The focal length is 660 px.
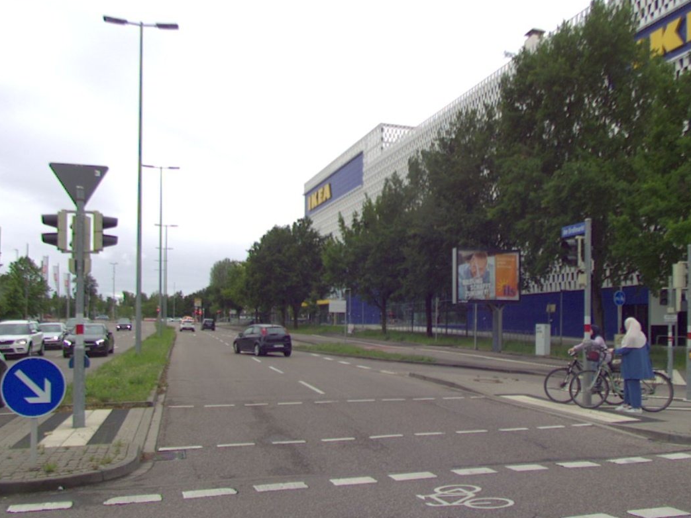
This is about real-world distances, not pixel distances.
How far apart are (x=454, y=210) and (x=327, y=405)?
37.2m

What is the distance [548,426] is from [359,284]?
52.5 meters

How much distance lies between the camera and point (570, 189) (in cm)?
3227

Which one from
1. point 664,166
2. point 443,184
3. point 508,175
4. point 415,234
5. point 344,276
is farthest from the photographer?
point 344,276

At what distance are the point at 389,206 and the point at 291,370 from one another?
38.9 m

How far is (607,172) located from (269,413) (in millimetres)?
26725

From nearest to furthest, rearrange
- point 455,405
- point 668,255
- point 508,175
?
1. point 455,405
2. point 668,255
3. point 508,175

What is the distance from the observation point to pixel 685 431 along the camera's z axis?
9191 millimetres

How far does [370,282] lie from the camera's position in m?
61.4

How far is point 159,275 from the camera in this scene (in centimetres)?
4762

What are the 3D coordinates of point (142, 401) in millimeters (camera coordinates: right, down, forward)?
(-3710, 2553, 12038)

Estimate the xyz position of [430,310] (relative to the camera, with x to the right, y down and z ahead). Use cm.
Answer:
(787, 468, 6053)

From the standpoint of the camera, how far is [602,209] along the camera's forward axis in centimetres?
3207

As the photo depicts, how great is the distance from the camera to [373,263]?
2279 inches

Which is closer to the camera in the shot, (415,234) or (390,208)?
(415,234)

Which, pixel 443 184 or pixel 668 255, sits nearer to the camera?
pixel 668 255

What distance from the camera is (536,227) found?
3481 centimetres

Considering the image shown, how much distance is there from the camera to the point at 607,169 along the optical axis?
1303 inches

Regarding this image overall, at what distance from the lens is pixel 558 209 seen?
3324 centimetres

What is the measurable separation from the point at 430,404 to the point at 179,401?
5.08 meters

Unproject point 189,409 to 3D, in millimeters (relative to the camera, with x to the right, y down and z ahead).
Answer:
(-2830, 2656, 11863)

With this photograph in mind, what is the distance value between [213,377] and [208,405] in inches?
250
